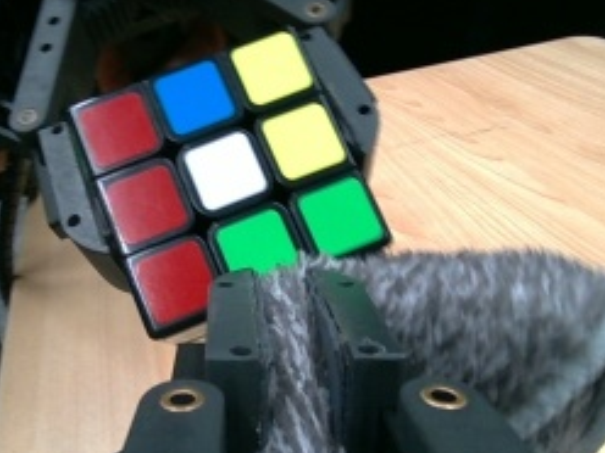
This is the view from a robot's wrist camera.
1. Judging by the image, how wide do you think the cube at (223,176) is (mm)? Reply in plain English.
16 mm
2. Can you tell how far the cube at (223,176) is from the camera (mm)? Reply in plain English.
I'd estimate 124 mm.
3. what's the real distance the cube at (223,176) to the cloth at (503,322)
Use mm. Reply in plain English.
About 69 mm.
